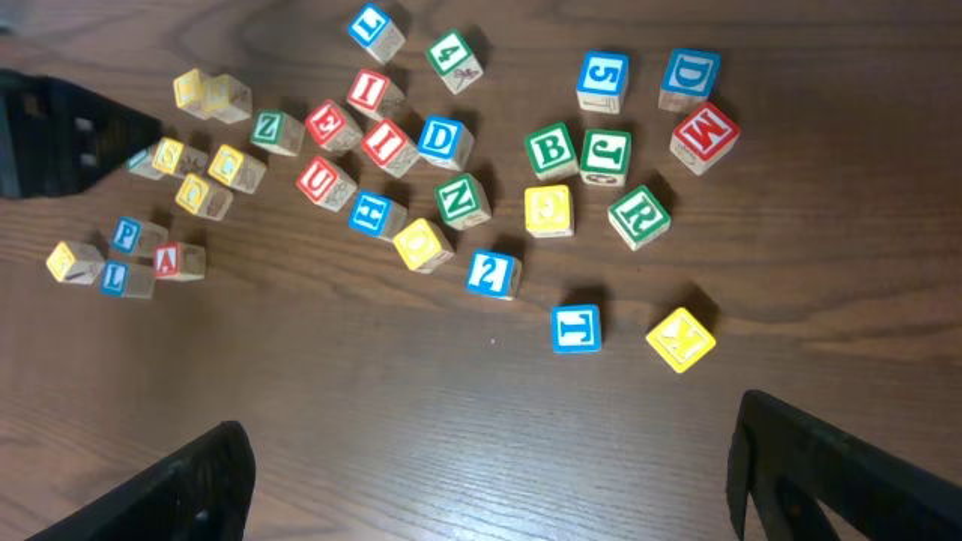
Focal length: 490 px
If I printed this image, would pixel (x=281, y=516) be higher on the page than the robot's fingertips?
No.
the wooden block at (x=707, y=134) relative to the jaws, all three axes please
14.6 centimeters to the right, 2.0 centimeters up, 24.7 centimeters forward.
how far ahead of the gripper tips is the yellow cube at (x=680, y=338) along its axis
About 18.5 centimeters.
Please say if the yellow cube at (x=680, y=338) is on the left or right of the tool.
Right.
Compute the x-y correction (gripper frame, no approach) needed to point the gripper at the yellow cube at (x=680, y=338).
12.5 centimeters to the right, 9.3 centimeters down.
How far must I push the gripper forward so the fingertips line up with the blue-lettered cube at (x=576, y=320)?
About 20.6 centimeters.
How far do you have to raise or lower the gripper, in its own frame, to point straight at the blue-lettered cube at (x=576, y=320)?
9.3 centimeters down.
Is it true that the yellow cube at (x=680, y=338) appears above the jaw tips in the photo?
Yes.
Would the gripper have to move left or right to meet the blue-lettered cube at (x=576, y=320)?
Right.
